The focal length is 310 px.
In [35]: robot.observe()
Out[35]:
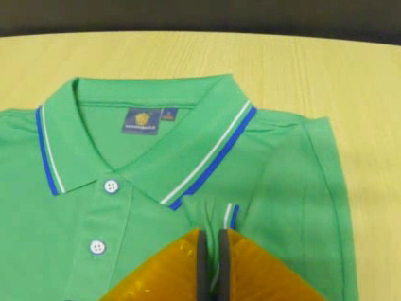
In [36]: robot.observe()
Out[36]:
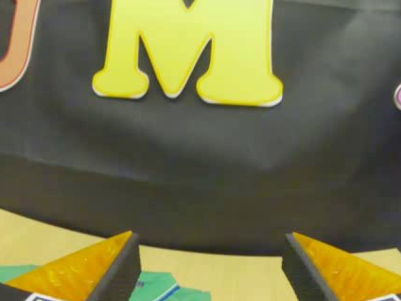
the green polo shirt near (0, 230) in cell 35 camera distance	18 cm.
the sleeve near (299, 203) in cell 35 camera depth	18 cm.
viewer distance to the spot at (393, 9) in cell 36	44 cm.
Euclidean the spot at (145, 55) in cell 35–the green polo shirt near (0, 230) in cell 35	23 cm.
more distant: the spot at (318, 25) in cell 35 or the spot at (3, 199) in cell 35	The spot at (318, 25) in cell 35.
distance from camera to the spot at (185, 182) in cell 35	20 cm.
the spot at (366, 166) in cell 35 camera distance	20 cm.
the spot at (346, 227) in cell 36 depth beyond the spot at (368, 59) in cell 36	10 cm.
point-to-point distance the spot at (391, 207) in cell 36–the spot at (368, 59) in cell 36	35 cm.
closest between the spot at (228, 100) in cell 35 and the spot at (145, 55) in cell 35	The spot at (228, 100) in cell 35.
